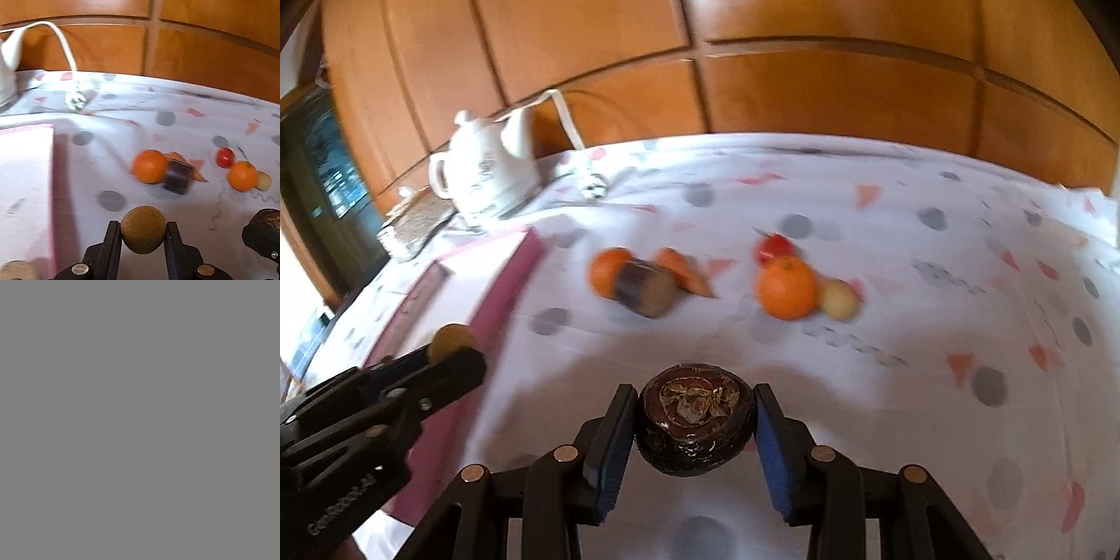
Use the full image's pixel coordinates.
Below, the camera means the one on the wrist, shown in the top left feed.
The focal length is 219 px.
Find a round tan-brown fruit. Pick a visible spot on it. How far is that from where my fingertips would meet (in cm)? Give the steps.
Where the fingertips would meet: pixel (140, 226), depth ≈ 13.1 cm
Round tan-brown fruit: pixel (143, 230), depth ≈ 10.9 cm
Ahead = object depth − fingertip depth = 10.9 − 13.1 = -2.2 cm
Right of the fingertips ≈ 0.2 cm
Down from the fingertips ≈ -0.4 cm
Straight-line distance = √(ahead² + right² + down²) = √((-2.2)² + 0.2² + (-0.4)²) = 2.2 cm
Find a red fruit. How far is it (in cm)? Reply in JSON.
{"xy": [226, 157], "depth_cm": 28.4}
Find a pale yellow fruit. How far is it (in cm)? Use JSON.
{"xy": [264, 180], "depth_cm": 25.8}
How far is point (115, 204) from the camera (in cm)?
21.6
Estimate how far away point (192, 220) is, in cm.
21.7
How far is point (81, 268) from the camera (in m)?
0.078
